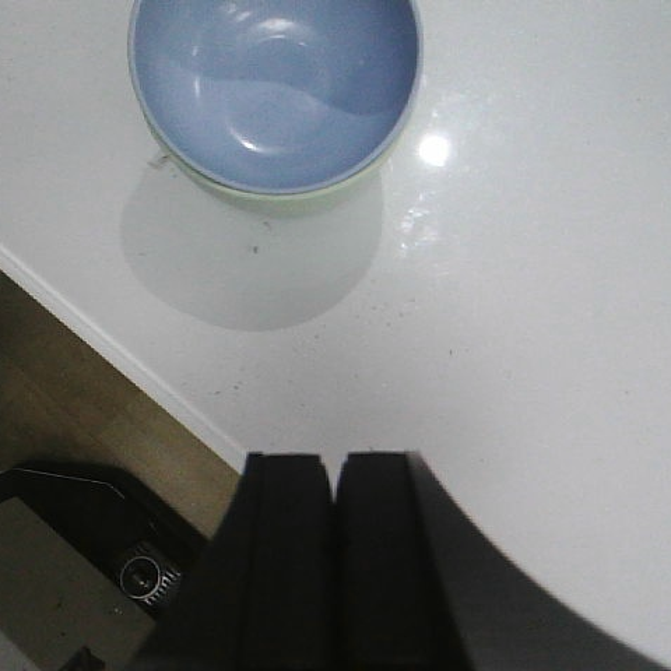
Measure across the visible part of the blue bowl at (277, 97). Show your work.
Actual size ≈ 12.7 cm
Edge pixels: (139, 97), (410, 97)
Size in pixels = 410 - 139 = 271 px
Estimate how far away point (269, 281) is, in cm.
36.4
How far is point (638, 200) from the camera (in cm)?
38.2
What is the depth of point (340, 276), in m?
0.366
